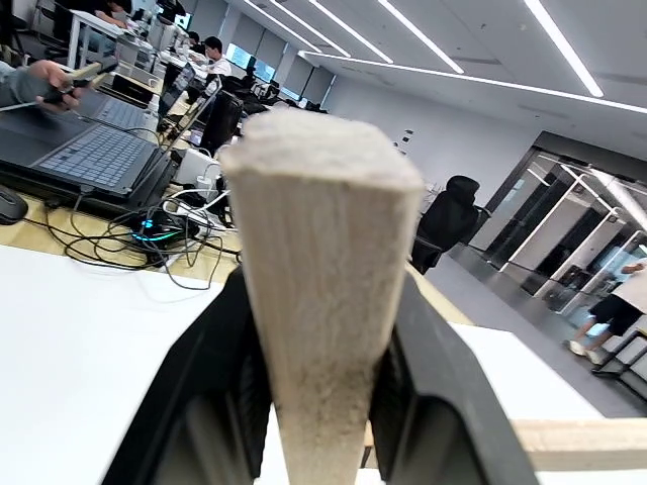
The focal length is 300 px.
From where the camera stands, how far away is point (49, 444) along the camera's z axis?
234 mm

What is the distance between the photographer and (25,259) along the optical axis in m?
0.37

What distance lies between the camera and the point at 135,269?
0.44m

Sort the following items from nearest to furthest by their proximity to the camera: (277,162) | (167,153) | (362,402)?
(277,162) < (362,402) < (167,153)

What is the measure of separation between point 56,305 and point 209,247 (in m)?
0.27

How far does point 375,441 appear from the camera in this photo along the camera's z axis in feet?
0.24

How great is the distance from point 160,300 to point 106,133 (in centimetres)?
56.7

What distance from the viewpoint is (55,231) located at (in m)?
0.43

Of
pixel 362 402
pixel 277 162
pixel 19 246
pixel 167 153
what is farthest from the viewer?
pixel 167 153

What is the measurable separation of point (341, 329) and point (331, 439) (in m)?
0.04

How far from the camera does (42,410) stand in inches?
9.84

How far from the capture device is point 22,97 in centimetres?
62.2

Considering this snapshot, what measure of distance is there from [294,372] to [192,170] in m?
0.72

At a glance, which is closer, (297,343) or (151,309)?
(297,343)

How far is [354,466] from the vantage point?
85 millimetres

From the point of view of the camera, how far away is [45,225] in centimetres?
43.1

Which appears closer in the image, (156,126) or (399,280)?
(399,280)

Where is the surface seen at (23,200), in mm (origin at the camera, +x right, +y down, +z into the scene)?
(-430, -74, 436)

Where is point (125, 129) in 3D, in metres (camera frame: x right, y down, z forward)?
(-0.533, -0.332, 0.831)

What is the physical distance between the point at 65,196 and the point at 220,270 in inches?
10.30

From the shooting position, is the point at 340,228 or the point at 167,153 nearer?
the point at 340,228

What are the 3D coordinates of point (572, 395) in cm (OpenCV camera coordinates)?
(66.3, 38.0, 81.0)
